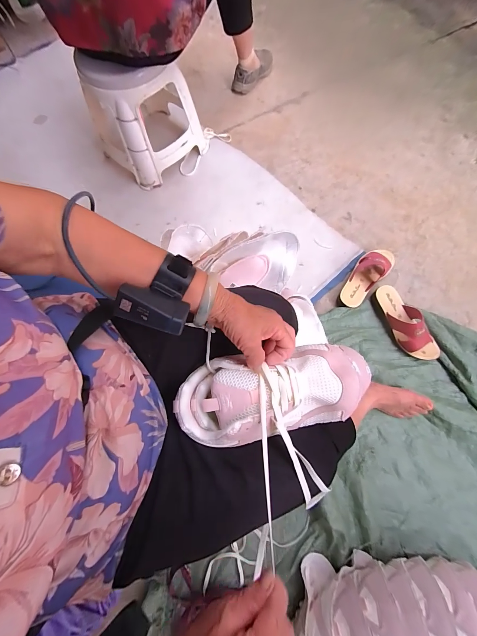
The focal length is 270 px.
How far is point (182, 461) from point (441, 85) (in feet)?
5.069

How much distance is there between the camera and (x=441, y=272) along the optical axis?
828 mm

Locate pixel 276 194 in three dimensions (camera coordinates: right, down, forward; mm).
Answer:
(123, -414, 889)

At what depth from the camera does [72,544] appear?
0.245m

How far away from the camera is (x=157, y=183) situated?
895 mm

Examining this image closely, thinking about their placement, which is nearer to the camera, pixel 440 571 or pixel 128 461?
pixel 128 461

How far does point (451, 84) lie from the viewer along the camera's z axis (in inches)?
40.85

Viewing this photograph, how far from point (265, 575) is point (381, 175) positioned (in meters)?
1.077

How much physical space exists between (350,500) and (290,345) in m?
0.537

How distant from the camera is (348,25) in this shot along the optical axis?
1.170m

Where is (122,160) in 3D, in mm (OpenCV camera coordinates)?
(-373, -506, 839)

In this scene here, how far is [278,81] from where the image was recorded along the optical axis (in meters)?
1.046

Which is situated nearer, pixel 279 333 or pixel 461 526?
pixel 279 333

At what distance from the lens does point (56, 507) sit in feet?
0.635

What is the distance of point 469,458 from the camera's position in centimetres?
66.8

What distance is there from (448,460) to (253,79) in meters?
1.370

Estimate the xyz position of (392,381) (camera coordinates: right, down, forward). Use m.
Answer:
(0.396, 0.161, 0.710)

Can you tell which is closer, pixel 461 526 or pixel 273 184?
pixel 461 526

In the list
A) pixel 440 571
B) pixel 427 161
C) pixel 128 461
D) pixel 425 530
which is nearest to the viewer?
pixel 128 461

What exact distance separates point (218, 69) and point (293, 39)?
0.358 meters

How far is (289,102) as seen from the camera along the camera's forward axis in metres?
1.008

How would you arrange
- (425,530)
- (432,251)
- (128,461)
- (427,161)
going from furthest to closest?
(427,161)
(432,251)
(425,530)
(128,461)

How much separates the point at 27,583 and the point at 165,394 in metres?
0.215
